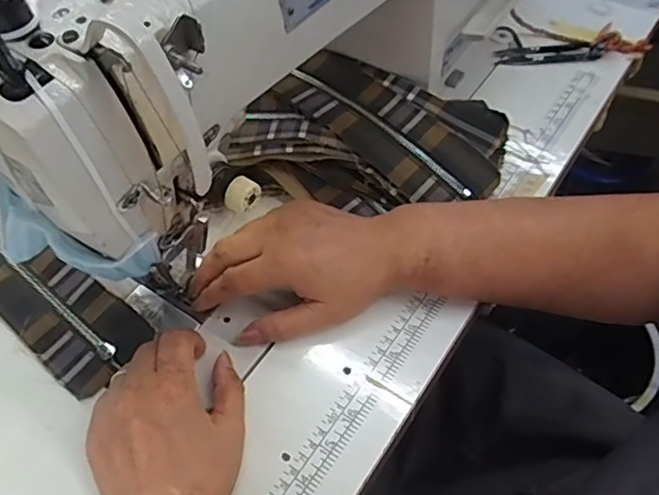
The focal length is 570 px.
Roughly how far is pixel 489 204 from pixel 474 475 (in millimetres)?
268

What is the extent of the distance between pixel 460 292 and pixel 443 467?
22.9cm

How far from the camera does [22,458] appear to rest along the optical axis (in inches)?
14.57

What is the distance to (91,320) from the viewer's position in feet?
1.373

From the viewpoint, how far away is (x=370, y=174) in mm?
459

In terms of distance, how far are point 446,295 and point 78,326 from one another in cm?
27.0

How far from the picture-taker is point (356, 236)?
15.57 inches

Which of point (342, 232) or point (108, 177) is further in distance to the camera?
point (342, 232)

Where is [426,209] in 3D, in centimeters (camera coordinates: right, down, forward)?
(7.0, -2.7, 40.7)

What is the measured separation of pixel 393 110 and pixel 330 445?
0.901ft

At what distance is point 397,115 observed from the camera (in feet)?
1.561

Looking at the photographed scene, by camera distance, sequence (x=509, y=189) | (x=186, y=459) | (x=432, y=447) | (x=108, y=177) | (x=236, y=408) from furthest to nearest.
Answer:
(x=432, y=447)
(x=509, y=189)
(x=236, y=408)
(x=186, y=459)
(x=108, y=177)

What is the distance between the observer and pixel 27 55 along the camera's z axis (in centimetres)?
24.7

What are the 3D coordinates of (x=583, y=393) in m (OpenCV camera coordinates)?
(0.248, 0.143, 0.551)

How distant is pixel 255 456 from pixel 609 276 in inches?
10.22

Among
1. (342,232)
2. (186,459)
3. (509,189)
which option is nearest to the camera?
(186,459)

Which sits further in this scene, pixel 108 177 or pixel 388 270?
pixel 388 270

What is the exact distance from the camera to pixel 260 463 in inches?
14.07

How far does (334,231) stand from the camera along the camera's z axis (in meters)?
0.397

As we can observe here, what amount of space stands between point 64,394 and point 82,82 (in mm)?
238

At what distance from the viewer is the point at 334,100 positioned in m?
0.486

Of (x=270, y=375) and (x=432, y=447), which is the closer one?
(x=270, y=375)

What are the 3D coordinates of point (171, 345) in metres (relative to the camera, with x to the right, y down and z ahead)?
(-0.097, 0.061, 0.351)
